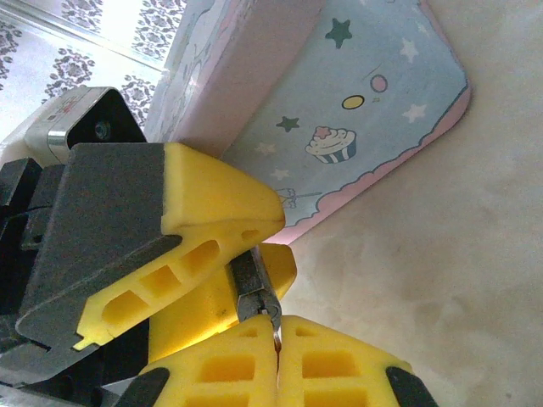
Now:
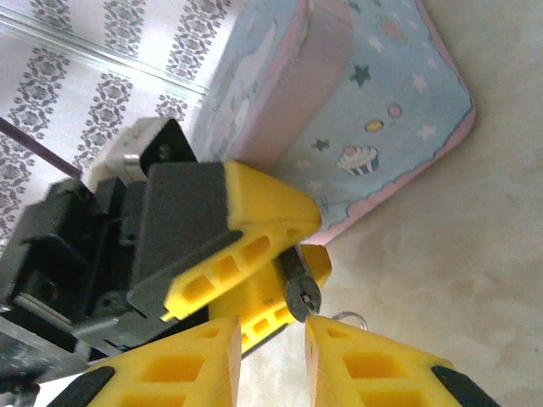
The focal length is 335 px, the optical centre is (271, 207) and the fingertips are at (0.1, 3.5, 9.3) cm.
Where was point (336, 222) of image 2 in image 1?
[304, 217]
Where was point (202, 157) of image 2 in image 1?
[152, 138]
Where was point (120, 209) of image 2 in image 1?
[30, 200]
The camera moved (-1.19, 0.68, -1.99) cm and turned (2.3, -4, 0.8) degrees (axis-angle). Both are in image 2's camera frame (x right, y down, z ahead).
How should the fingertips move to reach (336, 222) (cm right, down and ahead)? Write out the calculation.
Same point in image 1: (304, 217)
Lens distortion: small
Without the rotation = (304, 217) rotated by (-2.3, 4, -0.8) degrees = (328, 230)
Disparity in x = 328 - 336 = -8 px, too small to triangulate
Depth: about 16.7 cm
Right of the camera = (x - centre x) * depth / focal length = (336 - 271) * 16.7 / 335 = 3.2 cm
Down from the camera = (y - centre y) * depth / focal length = (222 - 207) * 16.7 / 335 = 0.7 cm
From the fingertips = (right, down, depth) - fingertips = (3.2, 0.7, 16.7) - (0.1, 3.5, 9.3) = (3.1, -2.8, 7.4) cm
Is that point where the fingertips would close? no
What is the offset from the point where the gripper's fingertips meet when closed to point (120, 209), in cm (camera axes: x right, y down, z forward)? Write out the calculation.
Same point in image 1: (30, 200)
Lens distortion: small
Without the rotation = (30, 200) rotated by (-2.3, 4, -0.8) degrees = (64, 217)
Disparity in x = 64 - 120 = -56 px
Pixels from centre = 64 - 271 = -207 px
Depth = (focal length * move right - pixels from centre * move ahead) / disparity = (335 * (-1.19) - (-207) * (-1.99)) / (-56) = (-398.65 - 411.93) / (-56) = -810.58 / (-56) = 14.5 cm
Right of the camera = (x - centre x) * depth / focal length = (120 - 271) * 14.5 / 335 = -6.5 cm
Down from the camera = (y - centre y) * depth / focal length = (209 - 207) * 14.5 / 335 = 0.1 cm
From the fingertips = (right, down, depth) - fingertips = (-6.5, 0.1, 14.5) - (0.1, 3.5, 9.3) = (-6.6, -3.4, 5.2) cm
Is that point where the fingertips would close? no
